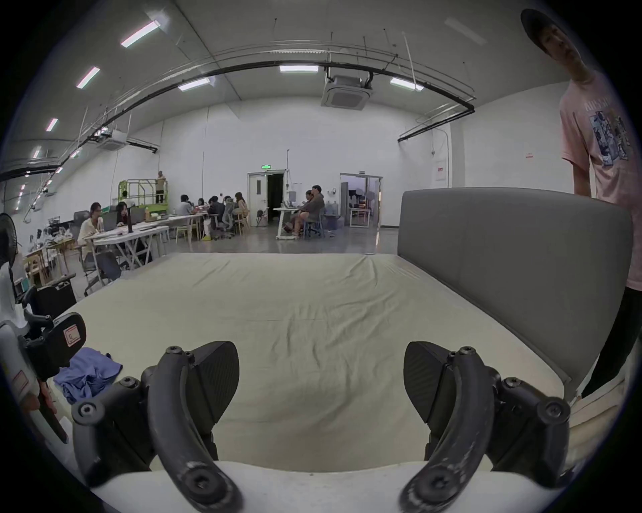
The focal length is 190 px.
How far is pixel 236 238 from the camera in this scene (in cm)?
469.8

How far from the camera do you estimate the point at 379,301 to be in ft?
2.402

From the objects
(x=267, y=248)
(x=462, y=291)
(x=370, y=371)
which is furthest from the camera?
(x=267, y=248)

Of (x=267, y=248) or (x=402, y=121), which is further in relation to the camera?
(x=402, y=121)

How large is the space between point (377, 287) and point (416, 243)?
0.510 metres

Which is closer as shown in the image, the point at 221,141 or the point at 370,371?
the point at 370,371

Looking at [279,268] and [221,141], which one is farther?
[221,141]

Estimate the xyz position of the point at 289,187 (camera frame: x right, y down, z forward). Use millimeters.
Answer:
(-1159, -2533, 6607)

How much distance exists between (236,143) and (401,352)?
787.0cm

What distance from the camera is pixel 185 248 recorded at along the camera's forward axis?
140.66 inches

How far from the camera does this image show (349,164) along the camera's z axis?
6571mm

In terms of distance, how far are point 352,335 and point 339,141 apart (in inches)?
290.84

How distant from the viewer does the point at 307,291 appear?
2.659ft

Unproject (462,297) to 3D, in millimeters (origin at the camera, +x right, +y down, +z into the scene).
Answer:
(656, 189, 713)

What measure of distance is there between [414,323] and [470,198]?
1.965 feet

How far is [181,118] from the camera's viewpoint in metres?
5.143

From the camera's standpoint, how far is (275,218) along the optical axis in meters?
7.376

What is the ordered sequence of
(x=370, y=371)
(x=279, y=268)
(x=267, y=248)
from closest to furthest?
(x=370, y=371), (x=279, y=268), (x=267, y=248)

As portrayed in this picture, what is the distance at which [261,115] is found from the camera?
5.691 m

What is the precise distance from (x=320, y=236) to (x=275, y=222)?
2.826 meters

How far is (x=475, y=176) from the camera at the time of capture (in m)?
5.164

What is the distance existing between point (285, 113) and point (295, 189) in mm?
3095

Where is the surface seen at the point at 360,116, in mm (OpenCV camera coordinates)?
(1549, -5503, 6038)
